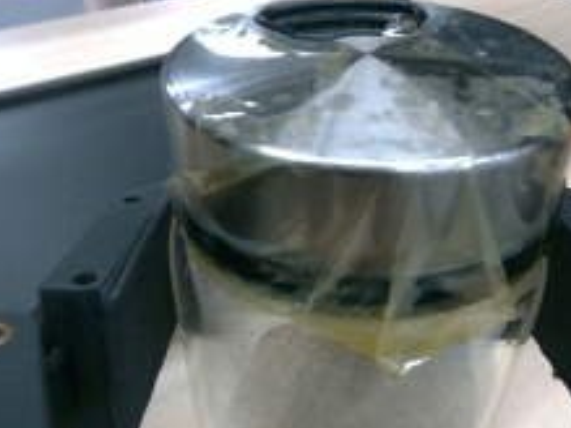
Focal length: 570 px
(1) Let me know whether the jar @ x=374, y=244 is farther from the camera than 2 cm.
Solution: yes
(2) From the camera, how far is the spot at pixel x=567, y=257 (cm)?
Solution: about 8.1 cm
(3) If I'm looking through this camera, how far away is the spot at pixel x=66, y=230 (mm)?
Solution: about 260 mm
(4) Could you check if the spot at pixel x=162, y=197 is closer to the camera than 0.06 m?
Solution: no
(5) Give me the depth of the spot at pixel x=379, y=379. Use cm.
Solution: about 6.8 cm
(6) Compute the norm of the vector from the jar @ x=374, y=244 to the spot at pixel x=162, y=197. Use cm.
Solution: about 4.8 cm
